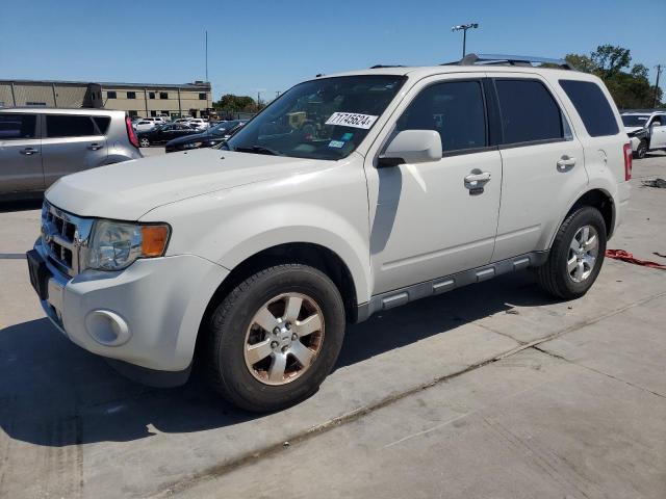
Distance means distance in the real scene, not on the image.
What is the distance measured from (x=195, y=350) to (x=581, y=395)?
2.20m

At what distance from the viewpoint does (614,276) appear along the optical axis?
5691mm

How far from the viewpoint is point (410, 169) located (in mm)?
3426

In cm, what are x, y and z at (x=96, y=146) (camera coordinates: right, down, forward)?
(-385, -169, 924)

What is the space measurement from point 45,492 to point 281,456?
1.04 m

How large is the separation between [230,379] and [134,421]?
65 centimetres

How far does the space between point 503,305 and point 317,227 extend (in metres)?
2.47

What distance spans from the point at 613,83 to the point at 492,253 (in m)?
76.9

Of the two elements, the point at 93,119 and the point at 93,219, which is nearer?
the point at 93,219

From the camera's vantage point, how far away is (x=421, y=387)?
338cm

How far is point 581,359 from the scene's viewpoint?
12.4 ft

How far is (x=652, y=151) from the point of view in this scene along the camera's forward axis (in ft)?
69.4

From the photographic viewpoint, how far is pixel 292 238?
294 cm

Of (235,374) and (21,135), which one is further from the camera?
(21,135)

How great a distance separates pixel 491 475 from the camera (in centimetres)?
257

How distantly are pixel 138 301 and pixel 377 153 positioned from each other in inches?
61.7

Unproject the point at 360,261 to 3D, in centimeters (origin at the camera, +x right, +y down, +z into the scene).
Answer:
(16, 7, 325)

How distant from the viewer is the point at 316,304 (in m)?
3.10

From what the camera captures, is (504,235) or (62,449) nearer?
(62,449)

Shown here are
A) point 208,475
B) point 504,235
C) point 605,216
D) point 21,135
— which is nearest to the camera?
point 208,475

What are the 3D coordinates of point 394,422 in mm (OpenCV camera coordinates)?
(328, 918, 3008)

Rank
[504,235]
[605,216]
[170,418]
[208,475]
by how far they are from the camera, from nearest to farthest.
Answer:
[208,475]
[170,418]
[504,235]
[605,216]

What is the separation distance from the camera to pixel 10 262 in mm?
5953
